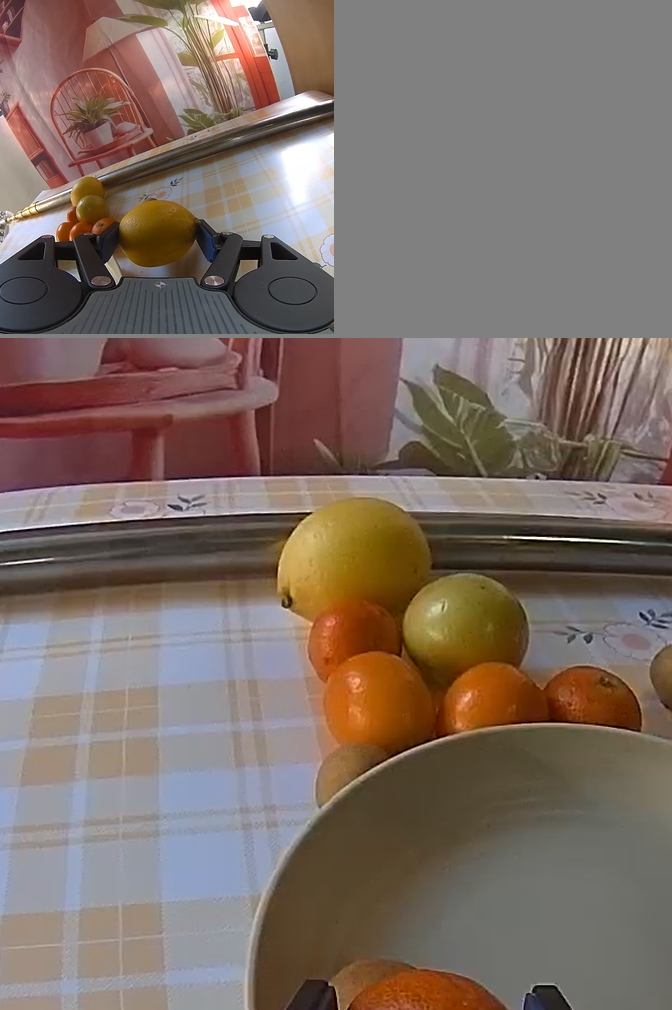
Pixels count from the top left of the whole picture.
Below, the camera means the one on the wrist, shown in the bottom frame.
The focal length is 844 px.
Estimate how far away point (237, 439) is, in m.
0.724
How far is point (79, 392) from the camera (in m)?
0.650
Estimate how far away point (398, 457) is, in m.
0.770
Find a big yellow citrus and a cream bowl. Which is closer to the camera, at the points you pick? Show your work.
Big yellow citrus: pixel (350, 558), depth: about 31.0 cm
Cream bowl: pixel (552, 742), depth: about 26.7 cm
Compare the depths: 26.7 < 31.0
Closer: cream bowl
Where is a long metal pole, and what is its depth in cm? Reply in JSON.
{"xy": [106, 563], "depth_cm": 34.2}
